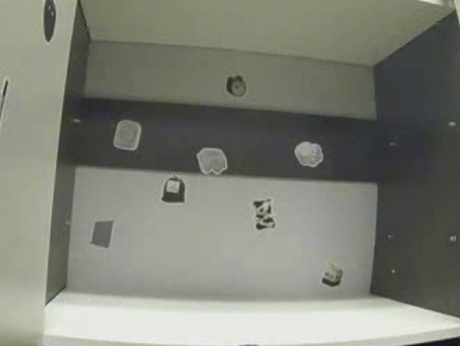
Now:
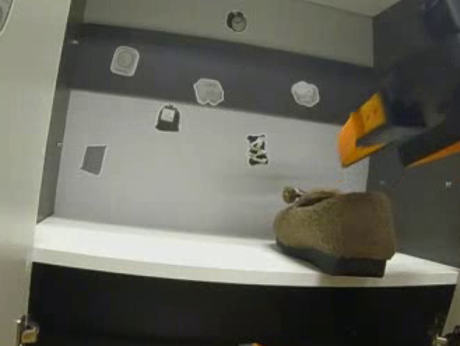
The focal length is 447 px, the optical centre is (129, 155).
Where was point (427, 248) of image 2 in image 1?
[434, 302]
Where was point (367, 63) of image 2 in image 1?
[369, 116]
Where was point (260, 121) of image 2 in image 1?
[265, 185]
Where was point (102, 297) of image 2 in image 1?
out of view
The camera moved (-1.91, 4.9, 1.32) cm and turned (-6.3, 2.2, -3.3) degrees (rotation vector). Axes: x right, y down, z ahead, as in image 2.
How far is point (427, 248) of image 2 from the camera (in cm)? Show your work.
In image 1: (434, 302)
Lens distortion: too large to triangulate
Depth by eye: about 47.2 cm
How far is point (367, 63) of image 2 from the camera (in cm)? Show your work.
In image 1: (369, 116)
Lens distortion: too large to triangulate
Depth by eye: about 70.8 cm
